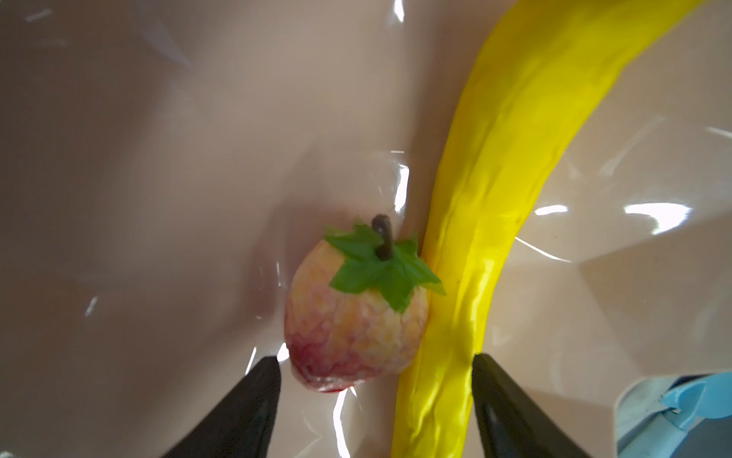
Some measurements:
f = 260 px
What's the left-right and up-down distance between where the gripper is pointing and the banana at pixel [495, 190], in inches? right by 1.5, then up by 2.4
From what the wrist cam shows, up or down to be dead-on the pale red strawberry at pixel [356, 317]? up
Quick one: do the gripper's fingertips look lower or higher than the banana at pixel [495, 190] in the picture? lower
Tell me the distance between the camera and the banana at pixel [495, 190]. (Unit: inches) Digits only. 3.1
